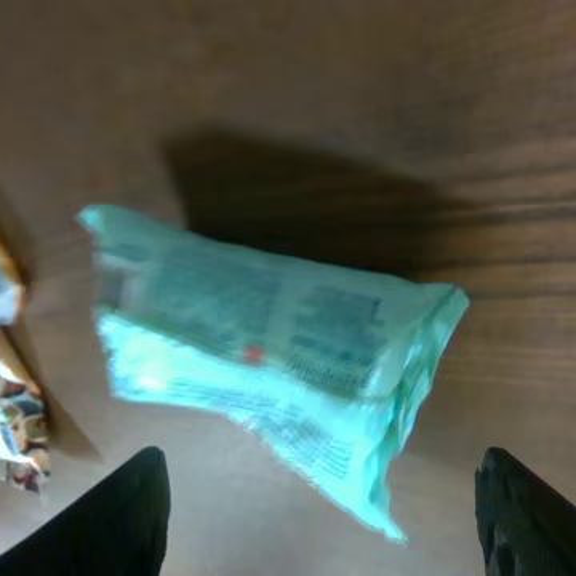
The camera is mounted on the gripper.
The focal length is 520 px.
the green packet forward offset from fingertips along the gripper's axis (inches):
1.7
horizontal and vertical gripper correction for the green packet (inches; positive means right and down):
[-0.3, -0.1]
